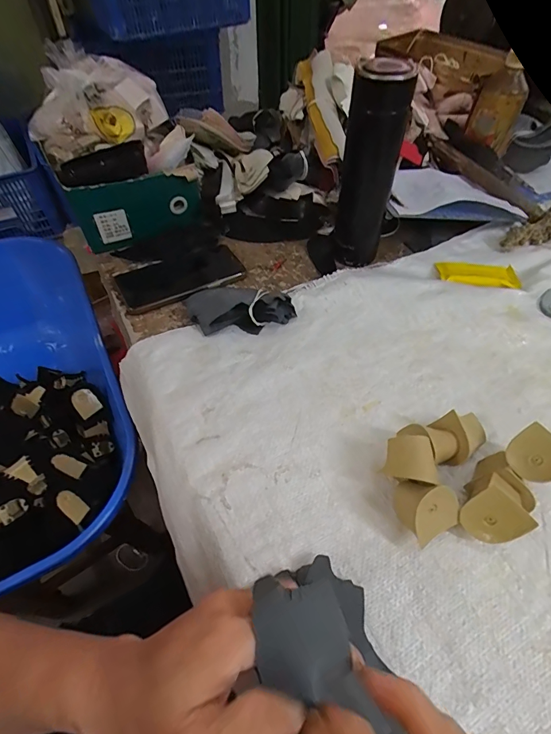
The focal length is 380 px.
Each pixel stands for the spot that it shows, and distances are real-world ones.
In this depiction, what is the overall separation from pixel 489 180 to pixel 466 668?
2.116ft

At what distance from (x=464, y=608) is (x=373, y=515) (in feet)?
0.30

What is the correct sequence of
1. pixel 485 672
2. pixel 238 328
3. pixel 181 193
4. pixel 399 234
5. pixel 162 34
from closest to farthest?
pixel 485 672 → pixel 238 328 → pixel 181 193 → pixel 399 234 → pixel 162 34

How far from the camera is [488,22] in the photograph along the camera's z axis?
2.399 ft

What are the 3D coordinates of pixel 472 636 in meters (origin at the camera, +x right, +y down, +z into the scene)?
(0.145, 0.199, 0.282)

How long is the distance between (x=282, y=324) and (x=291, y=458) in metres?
0.17

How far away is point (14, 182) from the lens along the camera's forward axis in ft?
4.81

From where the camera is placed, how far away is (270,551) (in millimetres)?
314

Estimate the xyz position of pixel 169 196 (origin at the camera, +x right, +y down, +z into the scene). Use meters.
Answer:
(-0.152, -0.244, 0.547)

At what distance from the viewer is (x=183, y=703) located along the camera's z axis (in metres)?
0.17

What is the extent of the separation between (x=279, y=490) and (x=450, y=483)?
6.39 inches

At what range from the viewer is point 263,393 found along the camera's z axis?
41.1 cm

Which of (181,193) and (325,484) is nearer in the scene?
(325,484)

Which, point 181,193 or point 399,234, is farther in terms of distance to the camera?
point 399,234

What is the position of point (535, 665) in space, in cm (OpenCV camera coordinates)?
(18.5, 21.2, 27.3)

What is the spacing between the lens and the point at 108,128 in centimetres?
56.6

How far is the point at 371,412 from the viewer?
400mm

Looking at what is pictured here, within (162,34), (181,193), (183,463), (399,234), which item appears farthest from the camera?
(162,34)

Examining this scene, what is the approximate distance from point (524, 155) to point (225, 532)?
817 mm

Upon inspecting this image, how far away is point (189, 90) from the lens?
5.809 feet

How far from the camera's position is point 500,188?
0.60 m

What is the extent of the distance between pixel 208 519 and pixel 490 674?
0.764 feet
